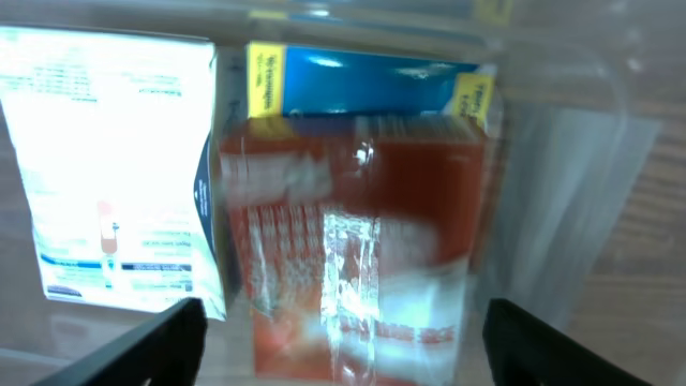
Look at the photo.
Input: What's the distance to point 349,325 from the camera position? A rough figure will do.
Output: 11cm
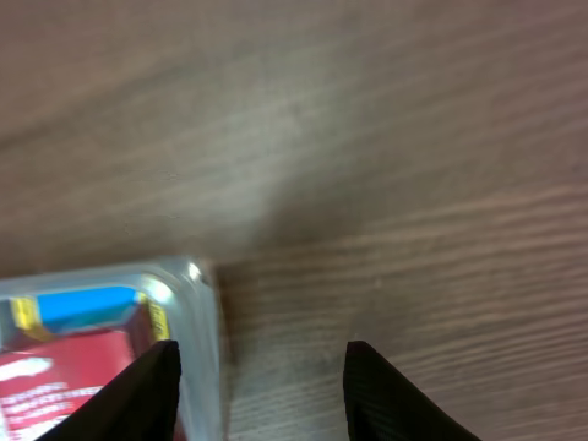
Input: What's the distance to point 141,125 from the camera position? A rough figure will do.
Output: 22cm
